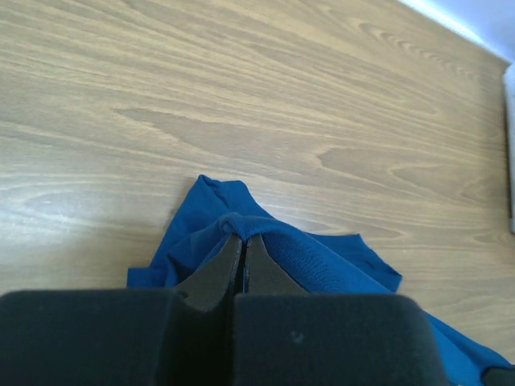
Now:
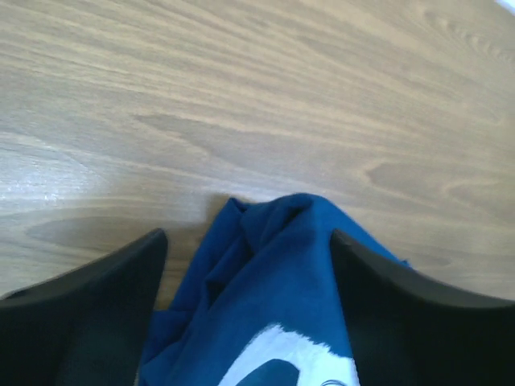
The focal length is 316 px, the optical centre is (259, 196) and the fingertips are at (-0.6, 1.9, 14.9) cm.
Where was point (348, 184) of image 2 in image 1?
[301, 166]
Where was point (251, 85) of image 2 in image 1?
[212, 84]
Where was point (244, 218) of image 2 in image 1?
[209, 191]
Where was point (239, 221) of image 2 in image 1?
[206, 194]
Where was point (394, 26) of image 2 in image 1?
[334, 36]
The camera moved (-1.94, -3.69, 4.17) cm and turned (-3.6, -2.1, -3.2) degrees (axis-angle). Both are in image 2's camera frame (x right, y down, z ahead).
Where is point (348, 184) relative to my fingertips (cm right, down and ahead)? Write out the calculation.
In image 1: (301, 166)
Lens distortion: small
With the camera's turn undone = (301, 166) rotated by (3.6, 2.1, 3.2) degrees = (315, 148)
Disparity in y = 148 - 184 = -36 px
Pixels from centre = 148 - 196 = -48 px
Depth = (focal length · move down - pixels from centre · move ahead) / disparity = (316 · (-3.69) - (-48) · 4.17) / (-36) = (-1166.04 - (-200.16)) / (-36) = -965.88 / (-36) = 26.8 cm
Right of the camera = (x - centre x) · depth / focal length = (348 - 259) · 26.8 / 316 = 7.5 cm
Down from the camera = (y - centre y) · depth / focal length = (184 - 196) · 26.8 / 316 = -1.0 cm
From the fingertips = (right, down, depth) - fingertips = (7.5, -1.0, 26.8) - (-0.6, 1.9, 14.9) = (8.1, -2.9, 11.9) cm
Between the fingers? no
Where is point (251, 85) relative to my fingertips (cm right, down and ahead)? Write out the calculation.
In image 1: (212, 84)
Lens distortion: small
With the camera's turn undone = (212, 84) rotated by (3.6, 2.1, 3.2) degrees = (230, 59)
Disparity in y = 59 - 85 = -26 px
Pixels from centre = 59 - 196 = -137 px
Depth = (focal length · move down - pixels from centre · move ahead) / disparity = (316 · (-3.69) - (-137) · 4.17) / (-26) = (-1166.04 - (-571.29)) / (-26) = -594.75 / (-26) = 22.9 cm
Right of the camera = (x - centre x) · depth / focal length = (251 - 259) · 22.9 / 316 = -0.6 cm
Down from the camera = (y - centre y) · depth / focal length = (85 - 196) · 22.9 / 316 = -8.0 cm
From the fingertips = (right, down, depth) - fingertips = (-0.6, -8.0, 22.9) - (-0.6, 1.9, 14.9) = (0.0, -9.9, 8.0) cm
Between the fingers? no
